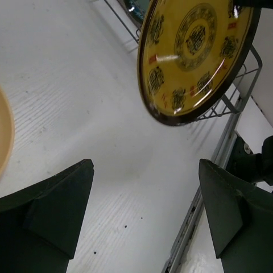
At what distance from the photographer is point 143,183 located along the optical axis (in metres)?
0.348

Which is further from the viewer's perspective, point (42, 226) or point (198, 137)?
point (198, 137)

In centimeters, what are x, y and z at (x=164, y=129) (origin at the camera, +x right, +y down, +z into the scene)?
(5.2, -1.3, 41.2)

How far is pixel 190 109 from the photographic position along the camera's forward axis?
8.69 inches

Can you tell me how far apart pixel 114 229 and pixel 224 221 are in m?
0.233

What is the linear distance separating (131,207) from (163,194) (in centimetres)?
6.7

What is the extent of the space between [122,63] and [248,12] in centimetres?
24.2

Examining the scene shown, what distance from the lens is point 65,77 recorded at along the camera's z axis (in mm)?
328

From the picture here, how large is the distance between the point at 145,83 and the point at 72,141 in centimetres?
17.2

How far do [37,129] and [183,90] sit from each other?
0.609 ft

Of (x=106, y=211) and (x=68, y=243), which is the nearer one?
(x=68, y=243)

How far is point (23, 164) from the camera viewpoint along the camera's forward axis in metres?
0.262

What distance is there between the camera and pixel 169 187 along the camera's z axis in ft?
1.234

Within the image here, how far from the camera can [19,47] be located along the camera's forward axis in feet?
0.997

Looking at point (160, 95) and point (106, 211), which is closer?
point (160, 95)

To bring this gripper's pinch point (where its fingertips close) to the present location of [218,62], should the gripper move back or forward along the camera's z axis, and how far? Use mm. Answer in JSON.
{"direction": "forward", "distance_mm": 70}

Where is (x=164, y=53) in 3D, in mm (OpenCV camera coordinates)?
(21, -64, 171)

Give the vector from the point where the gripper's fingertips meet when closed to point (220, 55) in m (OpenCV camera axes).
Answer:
(0.078, -0.099, 0.067)

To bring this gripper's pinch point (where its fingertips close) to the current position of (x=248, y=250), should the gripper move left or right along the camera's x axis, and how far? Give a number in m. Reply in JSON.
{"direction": "right", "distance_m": 0.032}

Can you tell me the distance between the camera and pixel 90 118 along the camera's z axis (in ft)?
1.087

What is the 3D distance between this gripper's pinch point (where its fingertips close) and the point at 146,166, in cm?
21.5

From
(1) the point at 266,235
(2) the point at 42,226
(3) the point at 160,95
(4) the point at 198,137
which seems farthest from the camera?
(4) the point at 198,137

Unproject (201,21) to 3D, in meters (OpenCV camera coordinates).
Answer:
(0.054, -0.096, 0.182)

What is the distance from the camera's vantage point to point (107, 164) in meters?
0.323

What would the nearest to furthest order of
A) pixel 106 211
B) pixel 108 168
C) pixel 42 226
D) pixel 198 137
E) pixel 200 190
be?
1. pixel 42 226
2. pixel 106 211
3. pixel 108 168
4. pixel 200 190
5. pixel 198 137

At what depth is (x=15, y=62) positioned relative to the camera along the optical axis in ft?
0.964

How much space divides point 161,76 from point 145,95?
0.024 meters
